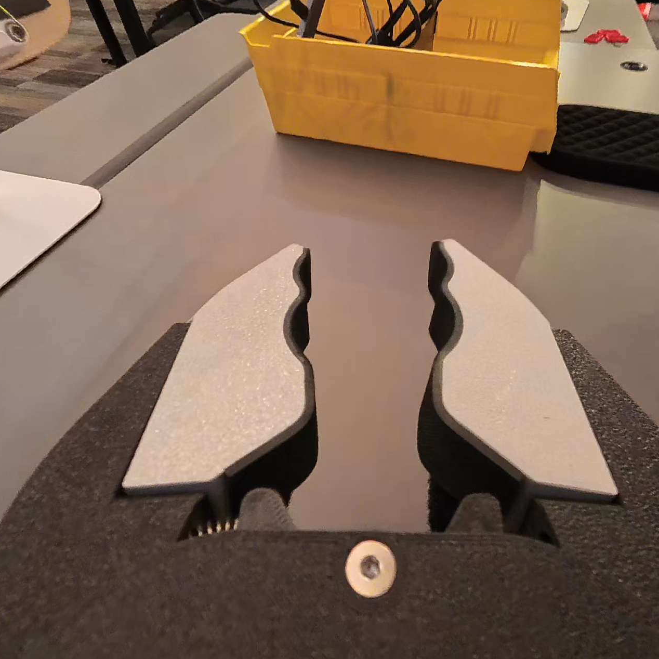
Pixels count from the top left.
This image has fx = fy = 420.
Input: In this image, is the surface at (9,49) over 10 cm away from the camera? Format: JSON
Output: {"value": true}
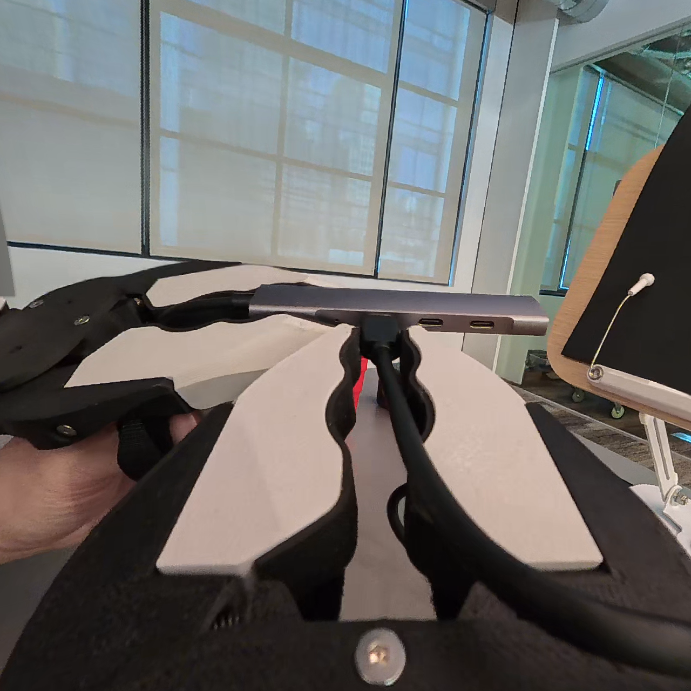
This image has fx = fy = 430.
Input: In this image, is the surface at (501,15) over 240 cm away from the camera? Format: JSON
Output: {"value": true}
